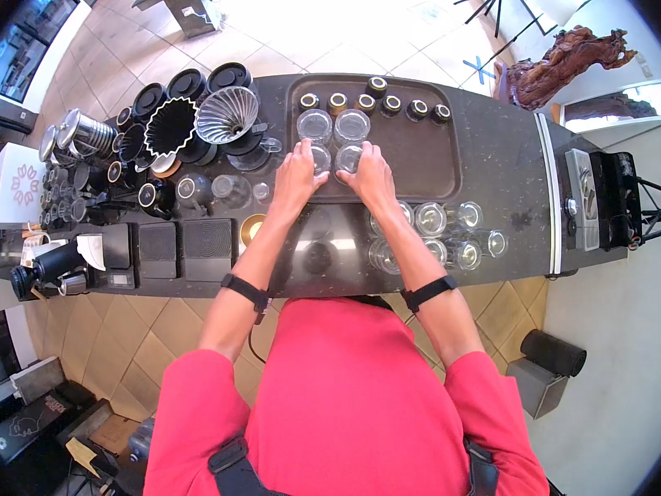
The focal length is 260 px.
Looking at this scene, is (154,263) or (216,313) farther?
(154,263)

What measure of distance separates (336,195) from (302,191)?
19.9cm

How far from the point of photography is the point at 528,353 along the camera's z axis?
57.81 inches

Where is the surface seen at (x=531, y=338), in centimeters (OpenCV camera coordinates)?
(158.5, 70.3, 145.1)

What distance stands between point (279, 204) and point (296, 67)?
155.3 centimetres

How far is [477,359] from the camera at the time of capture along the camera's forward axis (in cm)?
27.8

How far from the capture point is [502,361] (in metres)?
1.589

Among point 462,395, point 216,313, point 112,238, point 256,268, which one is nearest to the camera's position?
point 462,395

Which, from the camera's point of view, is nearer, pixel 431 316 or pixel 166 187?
pixel 431 316

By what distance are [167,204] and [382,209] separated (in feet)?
1.815

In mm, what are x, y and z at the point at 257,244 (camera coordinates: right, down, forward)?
(-111, -5, 380)

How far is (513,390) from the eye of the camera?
9.13 inches

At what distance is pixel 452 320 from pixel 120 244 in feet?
2.681

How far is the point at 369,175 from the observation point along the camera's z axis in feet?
1.410

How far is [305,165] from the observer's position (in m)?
0.431

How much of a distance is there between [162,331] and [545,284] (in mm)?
3117

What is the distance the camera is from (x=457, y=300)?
0.334 meters

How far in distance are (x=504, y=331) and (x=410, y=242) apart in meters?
1.914

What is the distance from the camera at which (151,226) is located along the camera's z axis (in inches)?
22.05

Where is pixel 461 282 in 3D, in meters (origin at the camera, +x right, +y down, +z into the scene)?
(0.377, 0.097, 0.659)

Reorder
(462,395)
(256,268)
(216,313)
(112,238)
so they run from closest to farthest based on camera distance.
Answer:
1. (462,395)
2. (216,313)
3. (256,268)
4. (112,238)

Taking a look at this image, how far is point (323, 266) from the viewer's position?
1255mm

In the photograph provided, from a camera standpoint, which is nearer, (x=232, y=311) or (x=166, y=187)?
(x=232, y=311)
